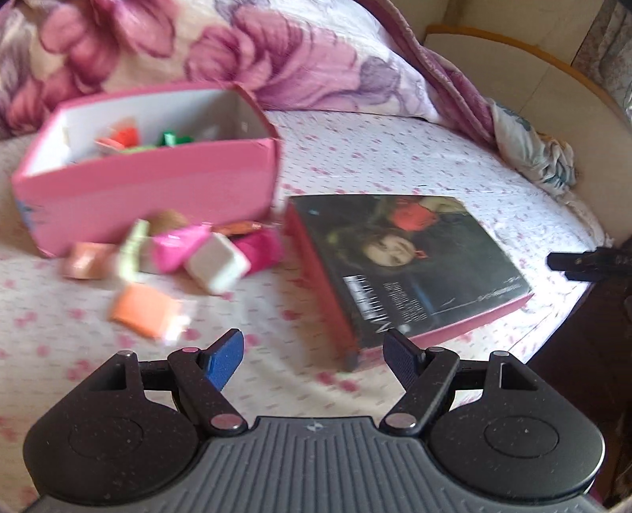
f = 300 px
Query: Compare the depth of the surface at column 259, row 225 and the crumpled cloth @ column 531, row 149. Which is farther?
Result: The crumpled cloth @ column 531, row 149
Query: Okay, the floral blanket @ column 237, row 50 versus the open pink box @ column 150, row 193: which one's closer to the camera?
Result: The open pink box
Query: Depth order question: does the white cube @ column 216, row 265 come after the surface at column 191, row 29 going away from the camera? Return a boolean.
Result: False
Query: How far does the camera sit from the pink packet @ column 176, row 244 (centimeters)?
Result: 25.2 centimeters
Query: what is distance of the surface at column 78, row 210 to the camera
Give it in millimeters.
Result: 217 millimeters
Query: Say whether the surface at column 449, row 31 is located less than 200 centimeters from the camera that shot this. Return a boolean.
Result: True
